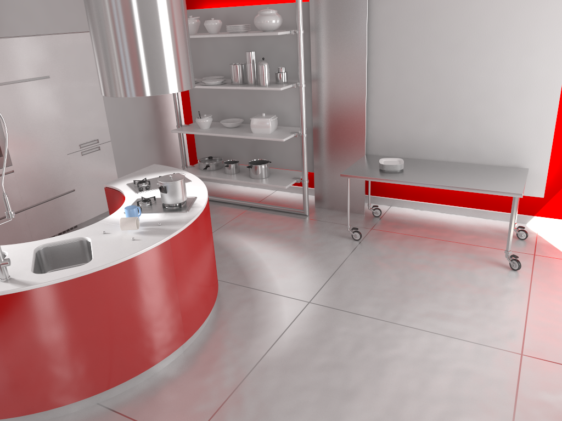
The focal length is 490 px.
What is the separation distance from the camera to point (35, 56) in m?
4.59

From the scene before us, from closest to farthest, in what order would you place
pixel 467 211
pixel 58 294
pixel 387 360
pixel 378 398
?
pixel 58 294, pixel 378 398, pixel 387 360, pixel 467 211

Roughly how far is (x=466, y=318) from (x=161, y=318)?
2.14m

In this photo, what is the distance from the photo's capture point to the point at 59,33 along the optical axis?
478 cm

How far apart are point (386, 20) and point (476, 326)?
290 cm

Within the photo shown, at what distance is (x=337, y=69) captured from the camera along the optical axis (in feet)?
16.2

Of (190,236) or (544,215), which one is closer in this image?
(190,236)

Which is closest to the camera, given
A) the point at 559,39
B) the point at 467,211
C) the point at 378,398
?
the point at 378,398

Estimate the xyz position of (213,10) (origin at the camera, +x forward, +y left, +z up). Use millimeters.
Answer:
(5444, 752, 2238)

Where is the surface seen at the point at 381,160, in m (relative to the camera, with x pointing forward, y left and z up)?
(4.65, -0.96, 0.47)

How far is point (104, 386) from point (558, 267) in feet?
11.9

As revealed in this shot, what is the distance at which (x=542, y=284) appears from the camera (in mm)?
3868

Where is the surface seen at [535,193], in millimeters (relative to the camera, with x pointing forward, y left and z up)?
(4517, -2366, 155)

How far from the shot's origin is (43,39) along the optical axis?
4.64 meters

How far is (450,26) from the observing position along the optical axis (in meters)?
4.36

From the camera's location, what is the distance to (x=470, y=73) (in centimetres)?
442

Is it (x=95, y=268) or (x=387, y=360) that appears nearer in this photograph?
(x=95, y=268)

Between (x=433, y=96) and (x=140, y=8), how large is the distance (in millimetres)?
2869

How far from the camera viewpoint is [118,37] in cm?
299

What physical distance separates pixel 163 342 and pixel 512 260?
9.49ft

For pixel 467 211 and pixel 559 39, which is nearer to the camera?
pixel 559 39

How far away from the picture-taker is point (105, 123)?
542cm

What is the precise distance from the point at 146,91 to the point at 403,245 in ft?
9.03
